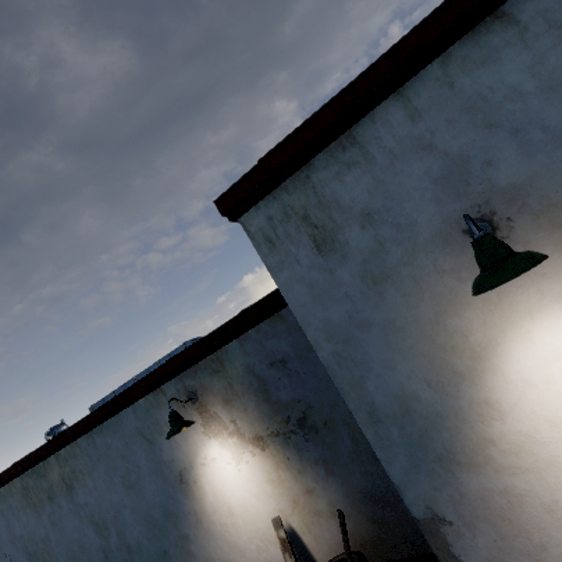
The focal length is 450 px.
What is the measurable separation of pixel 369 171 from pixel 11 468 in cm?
952

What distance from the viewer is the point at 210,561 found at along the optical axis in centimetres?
697

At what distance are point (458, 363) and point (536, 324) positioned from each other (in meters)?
0.58

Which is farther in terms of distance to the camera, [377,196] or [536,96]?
[377,196]

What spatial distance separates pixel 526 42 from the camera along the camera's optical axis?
293cm

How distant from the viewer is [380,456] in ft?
12.5

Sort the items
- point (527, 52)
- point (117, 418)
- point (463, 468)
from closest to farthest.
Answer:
point (527, 52) → point (463, 468) → point (117, 418)

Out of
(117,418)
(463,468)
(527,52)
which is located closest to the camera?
(527,52)

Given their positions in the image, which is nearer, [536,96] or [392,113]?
[536,96]

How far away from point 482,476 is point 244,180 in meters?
2.94

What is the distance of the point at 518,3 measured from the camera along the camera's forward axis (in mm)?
2914

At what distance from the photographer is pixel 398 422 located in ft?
12.1

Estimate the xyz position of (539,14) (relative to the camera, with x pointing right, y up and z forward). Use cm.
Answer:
(165, 172, 288)

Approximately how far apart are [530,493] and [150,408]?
17.7 feet

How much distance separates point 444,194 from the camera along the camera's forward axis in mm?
3288

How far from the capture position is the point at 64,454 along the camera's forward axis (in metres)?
8.29

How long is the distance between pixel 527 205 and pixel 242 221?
7.30ft

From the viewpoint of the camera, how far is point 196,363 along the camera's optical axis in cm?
658

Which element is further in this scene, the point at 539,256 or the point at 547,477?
the point at 547,477

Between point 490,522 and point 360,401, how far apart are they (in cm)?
118

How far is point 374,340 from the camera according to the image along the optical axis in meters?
3.68

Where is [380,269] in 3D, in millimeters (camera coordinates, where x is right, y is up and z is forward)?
(770, 106, 3572)

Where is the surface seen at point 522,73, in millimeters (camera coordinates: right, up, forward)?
(1582, 1380, 2968)
